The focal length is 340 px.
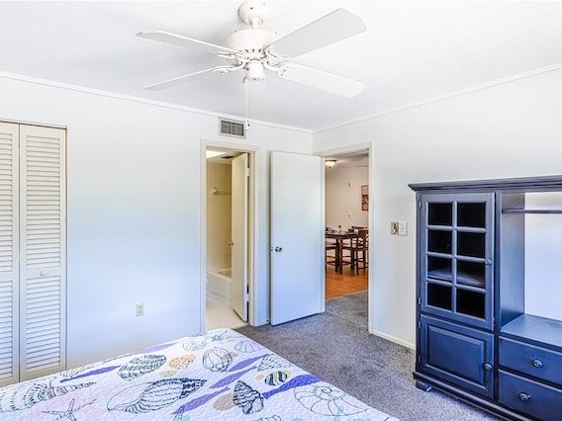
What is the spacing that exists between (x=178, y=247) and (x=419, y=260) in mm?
2109

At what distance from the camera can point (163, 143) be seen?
10.2 ft

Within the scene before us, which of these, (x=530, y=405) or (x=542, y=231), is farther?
(x=542, y=231)

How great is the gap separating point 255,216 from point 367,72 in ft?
6.37

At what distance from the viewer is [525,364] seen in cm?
206

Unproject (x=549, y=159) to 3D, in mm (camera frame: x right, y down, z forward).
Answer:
(1835, -349, 2405)

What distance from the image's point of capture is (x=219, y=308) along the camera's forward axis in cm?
443

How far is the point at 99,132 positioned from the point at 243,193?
5.40 feet

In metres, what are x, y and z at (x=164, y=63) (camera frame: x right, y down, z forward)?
(-0.78, -0.98, 2.24)

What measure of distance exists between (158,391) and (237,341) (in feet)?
2.00

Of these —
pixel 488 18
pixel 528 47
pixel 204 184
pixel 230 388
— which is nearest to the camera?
pixel 230 388

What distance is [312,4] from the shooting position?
1627 millimetres

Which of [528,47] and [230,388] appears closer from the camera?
[230,388]

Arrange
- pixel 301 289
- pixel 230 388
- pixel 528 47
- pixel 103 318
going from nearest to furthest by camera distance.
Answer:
pixel 230 388, pixel 528 47, pixel 103 318, pixel 301 289

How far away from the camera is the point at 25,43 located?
6.42 feet

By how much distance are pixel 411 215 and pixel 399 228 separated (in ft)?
0.56

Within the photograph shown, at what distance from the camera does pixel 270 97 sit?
296cm

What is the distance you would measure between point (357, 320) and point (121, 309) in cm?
258

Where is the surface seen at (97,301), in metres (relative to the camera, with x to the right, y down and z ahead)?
(-1.54, 0.77, 2.79)

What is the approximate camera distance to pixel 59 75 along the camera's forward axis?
2.43 meters

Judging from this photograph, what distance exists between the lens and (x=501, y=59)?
227 cm

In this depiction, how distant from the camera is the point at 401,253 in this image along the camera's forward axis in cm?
331
